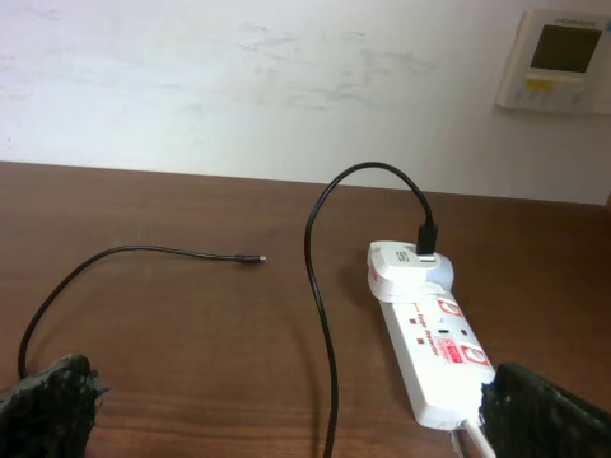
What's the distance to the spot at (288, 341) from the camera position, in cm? ~34.4 cm
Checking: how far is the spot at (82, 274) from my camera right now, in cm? ~38.8 cm
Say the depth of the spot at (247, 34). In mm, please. ~530 mm
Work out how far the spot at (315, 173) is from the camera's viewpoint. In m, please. ~0.636 m
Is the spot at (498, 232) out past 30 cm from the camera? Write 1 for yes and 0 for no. 1
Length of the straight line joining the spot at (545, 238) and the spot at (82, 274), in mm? ~566 mm
